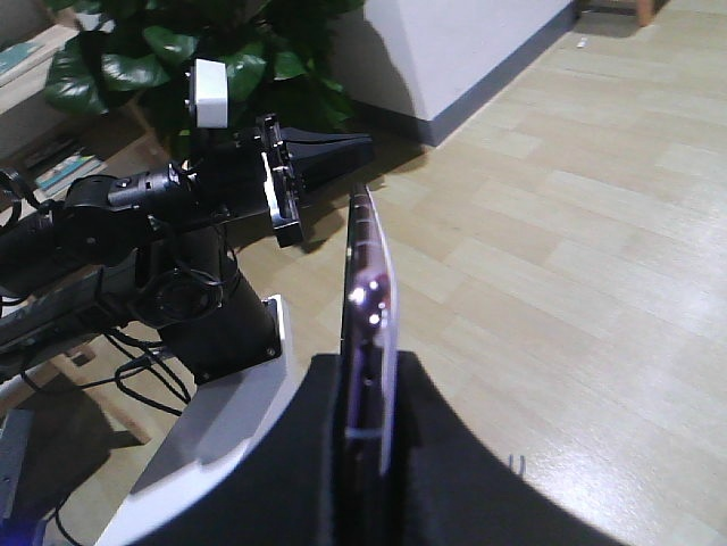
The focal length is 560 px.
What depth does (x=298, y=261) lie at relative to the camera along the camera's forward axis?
184.9 cm

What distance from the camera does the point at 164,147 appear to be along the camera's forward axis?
5.695ft

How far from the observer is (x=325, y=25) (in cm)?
164.0

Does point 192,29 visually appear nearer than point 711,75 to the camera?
Yes

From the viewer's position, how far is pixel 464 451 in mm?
81

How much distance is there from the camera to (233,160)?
438 mm

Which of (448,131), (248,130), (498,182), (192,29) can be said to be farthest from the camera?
(448,131)

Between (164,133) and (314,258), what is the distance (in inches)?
23.31

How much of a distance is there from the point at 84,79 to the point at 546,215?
53.03 inches

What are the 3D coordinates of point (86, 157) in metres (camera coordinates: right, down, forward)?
(-0.809, -0.294, 1.667)

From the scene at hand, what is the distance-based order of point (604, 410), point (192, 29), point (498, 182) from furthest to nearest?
point (498, 182) → point (192, 29) → point (604, 410)

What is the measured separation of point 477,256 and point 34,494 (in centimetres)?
136.4

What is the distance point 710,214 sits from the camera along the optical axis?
59.11 inches

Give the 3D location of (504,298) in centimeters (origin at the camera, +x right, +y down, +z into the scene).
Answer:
(38.3, 11.1, 149.9)

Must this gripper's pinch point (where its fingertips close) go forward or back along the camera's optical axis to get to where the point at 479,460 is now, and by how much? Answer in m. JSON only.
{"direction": "back", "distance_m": 0.041}

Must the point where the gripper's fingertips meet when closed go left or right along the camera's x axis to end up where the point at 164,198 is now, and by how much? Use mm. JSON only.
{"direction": "left", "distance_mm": 154}

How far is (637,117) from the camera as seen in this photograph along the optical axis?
72.95 inches

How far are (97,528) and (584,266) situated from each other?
1.395m

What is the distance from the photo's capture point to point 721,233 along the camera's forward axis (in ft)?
4.752

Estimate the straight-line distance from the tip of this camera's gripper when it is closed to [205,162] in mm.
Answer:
355

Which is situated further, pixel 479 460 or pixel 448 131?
pixel 448 131

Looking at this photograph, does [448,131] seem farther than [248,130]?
Yes

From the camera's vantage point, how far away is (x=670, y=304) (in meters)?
1.349

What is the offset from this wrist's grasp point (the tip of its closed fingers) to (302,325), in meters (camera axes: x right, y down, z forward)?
(-0.172, 0.173, 1.525)

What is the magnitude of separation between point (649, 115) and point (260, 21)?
127.2 cm

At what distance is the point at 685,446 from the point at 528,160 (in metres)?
1.016

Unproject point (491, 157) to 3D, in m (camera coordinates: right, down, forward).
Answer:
(0.446, -0.341, 1.928)
